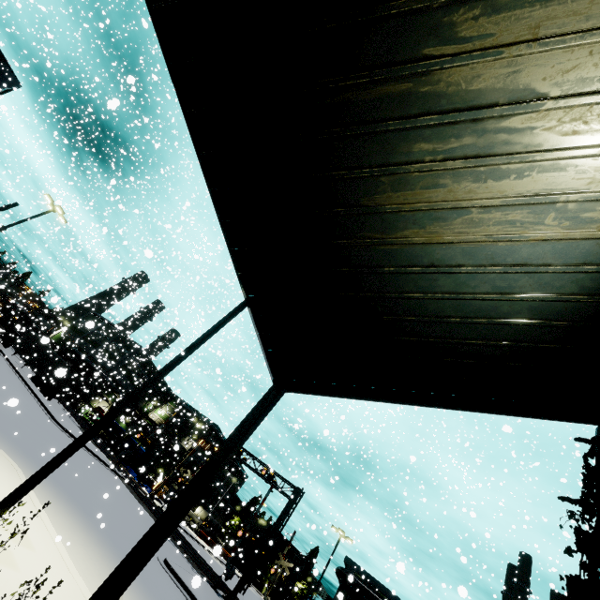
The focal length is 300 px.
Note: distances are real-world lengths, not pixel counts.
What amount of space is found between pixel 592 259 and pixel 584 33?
8.04ft

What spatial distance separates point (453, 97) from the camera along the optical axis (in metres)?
3.08

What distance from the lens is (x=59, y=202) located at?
7.43m

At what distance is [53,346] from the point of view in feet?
188

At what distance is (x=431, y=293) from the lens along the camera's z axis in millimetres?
4590

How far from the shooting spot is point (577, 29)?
103 inches

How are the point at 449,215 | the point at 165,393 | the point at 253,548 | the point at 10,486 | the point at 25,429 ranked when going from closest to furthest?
the point at 449,215
the point at 10,486
the point at 25,429
the point at 253,548
the point at 165,393

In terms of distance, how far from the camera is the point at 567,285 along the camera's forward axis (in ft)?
13.3

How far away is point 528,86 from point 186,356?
28.9 feet

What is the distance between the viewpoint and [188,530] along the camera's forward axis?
47031mm

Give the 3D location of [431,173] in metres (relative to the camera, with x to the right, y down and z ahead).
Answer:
(1.57, -1.50, 3.57)

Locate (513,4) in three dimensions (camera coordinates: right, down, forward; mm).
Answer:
(1851, -2567, 2604)

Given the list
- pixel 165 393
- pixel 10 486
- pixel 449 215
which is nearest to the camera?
pixel 449 215

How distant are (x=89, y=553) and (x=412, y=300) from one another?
12.7 metres

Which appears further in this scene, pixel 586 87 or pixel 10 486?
pixel 10 486

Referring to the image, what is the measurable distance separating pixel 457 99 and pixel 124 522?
23307 millimetres

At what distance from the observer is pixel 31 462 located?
1215 centimetres

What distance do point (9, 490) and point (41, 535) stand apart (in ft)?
5.12

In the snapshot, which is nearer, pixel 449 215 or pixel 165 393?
pixel 449 215

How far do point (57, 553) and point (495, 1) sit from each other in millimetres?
12316

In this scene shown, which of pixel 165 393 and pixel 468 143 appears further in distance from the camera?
pixel 165 393

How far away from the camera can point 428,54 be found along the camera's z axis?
2.92 metres

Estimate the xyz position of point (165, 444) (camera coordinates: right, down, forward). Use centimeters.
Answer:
(-2621, 2821, 5844)
